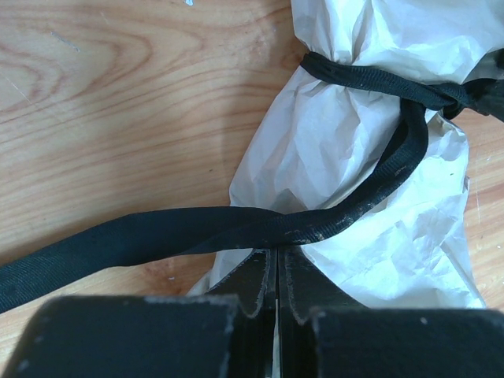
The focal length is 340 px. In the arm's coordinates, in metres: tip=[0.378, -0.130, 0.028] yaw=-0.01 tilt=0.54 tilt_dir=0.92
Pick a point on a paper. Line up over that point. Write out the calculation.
Paper: at (396, 260)
Spot straight below the gripper: (264, 211)
Error right in the picture ~ 0.058 m
Error up in the picture ~ -0.021 m
Picture right, in the arm's axes = (cos(yaw), sin(yaw)) = (cos(-0.01), sin(-0.01)) = (1.000, -0.010)
Picture up, in the arm's axes = (-sin(yaw), cos(yaw)) = (0.010, 1.000)
Move = error right * picture right + error up * picture up = 0.058 * (1.000, -0.010) + (-0.021) * (0.010, 1.000) = (0.058, -0.022) m
Goal = tip + move = (0.378, -0.130) + (0.058, -0.022) = (0.436, -0.152) m
Distance to move = sqrt(0.058**2 + (-0.022)**2) = 0.062 m
Lined up to begin with (within 0.02 m)? 0.062 >= 0.02, so no
